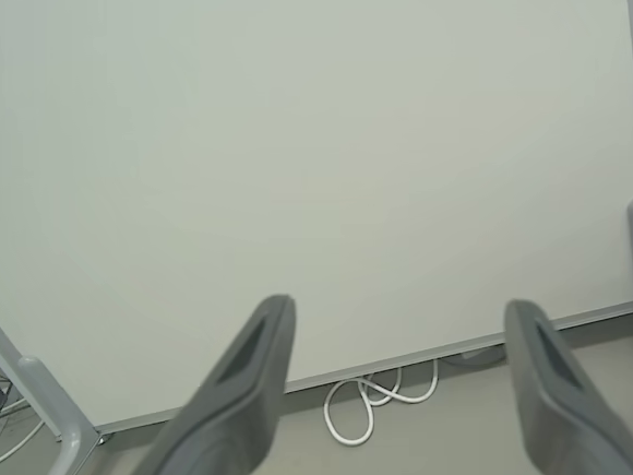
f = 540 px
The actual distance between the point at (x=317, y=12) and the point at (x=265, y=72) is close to 3.5 inches.
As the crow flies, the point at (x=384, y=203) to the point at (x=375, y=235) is 1.9 inches.
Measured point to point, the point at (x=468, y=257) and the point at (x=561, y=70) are 10.2 inches apart.
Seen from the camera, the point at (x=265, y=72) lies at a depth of 25.6 inches.
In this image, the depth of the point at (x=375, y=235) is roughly 28.2 inches.
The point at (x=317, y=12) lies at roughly 24.1 inches from the camera.
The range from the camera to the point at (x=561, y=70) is 23.2 inches.
